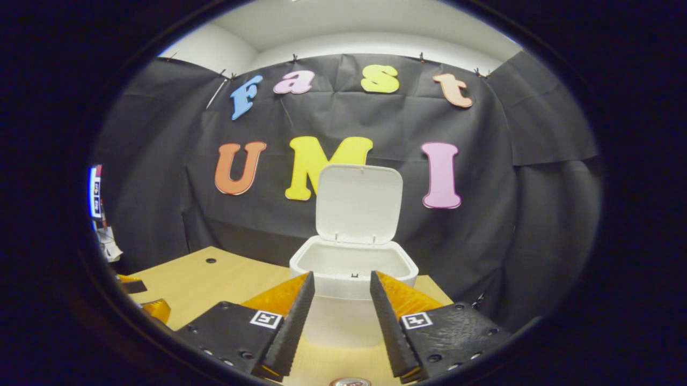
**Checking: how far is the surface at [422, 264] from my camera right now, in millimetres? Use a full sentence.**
The surface at [422, 264] is at a depth of 642 millimetres.

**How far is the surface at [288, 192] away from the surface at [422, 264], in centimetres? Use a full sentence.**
A string stretched from the surface at [288, 192] to the surface at [422, 264] would measure 67.9 centimetres.

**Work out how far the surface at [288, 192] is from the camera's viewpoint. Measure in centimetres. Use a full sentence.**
The camera is separated from the surface at [288, 192] by 69.7 centimetres.

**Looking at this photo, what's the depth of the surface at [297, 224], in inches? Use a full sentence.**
Along the camera's viewing axis, the surface at [297, 224] is 27.1 inches out.

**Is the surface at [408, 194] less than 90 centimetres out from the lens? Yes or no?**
yes

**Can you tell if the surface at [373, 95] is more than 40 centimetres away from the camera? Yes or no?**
yes

